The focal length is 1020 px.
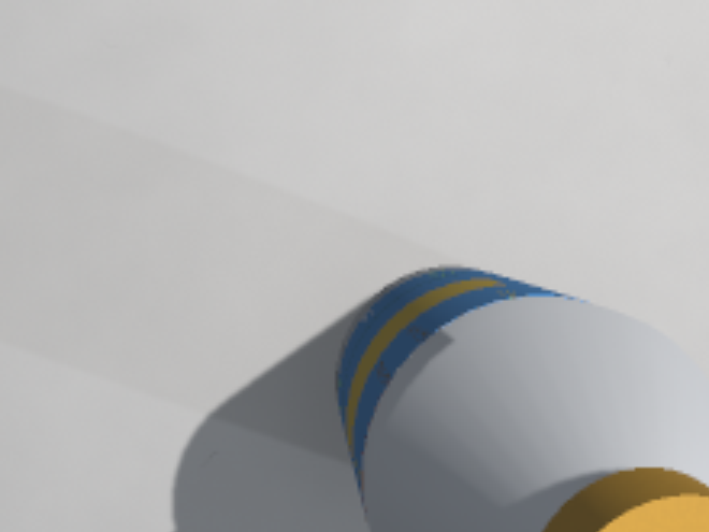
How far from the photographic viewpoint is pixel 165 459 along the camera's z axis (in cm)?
27.6

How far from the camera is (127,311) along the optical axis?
10.75 inches

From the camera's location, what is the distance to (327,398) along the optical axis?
0.911ft

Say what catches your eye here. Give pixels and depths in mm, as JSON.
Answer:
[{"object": "bottle", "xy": [514, 446], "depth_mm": 137}]

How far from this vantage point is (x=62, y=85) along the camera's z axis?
10.58 inches

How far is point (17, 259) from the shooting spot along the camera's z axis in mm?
270
